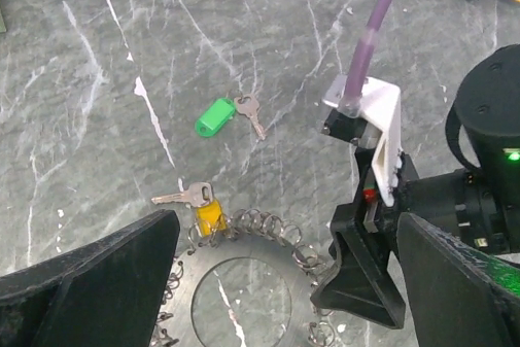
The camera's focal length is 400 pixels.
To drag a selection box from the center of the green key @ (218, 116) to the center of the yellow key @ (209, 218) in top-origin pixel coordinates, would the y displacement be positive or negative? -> positive
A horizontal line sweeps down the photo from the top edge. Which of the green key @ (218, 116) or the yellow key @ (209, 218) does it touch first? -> the green key
